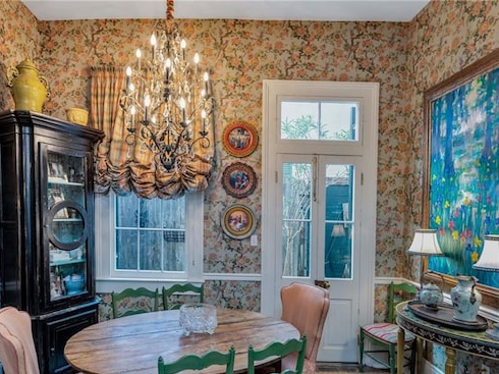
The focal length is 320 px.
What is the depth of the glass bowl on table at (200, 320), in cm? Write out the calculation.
Opposite edges: (179, 318), (217, 318)
True size ≈ 24.0 cm
Apparent size = 217 - 179 = 38 px
Distance from the camera = focal length · true size / apparent size = 320 · 24.0 / 38 = 202.1 cm
